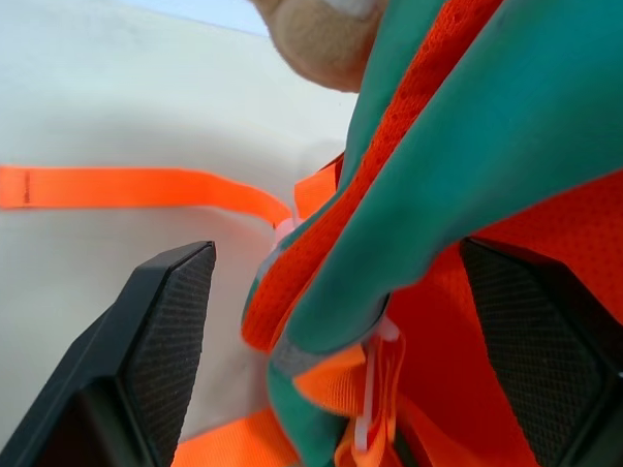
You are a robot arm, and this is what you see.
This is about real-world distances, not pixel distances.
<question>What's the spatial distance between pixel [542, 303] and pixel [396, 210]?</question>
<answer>3.0 centimeters</answer>
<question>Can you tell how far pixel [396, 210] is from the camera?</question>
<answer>7.2 centimeters</answer>
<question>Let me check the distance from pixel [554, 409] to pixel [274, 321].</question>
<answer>6.3 centimeters</answer>
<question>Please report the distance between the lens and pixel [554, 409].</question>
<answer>6.8 centimeters</answer>
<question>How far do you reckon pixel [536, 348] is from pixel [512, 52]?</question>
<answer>5.0 centimeters</answer>
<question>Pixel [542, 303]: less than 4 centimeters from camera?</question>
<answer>nope</answer>
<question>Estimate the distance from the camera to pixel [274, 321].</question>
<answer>10.6 centimeters</answer>
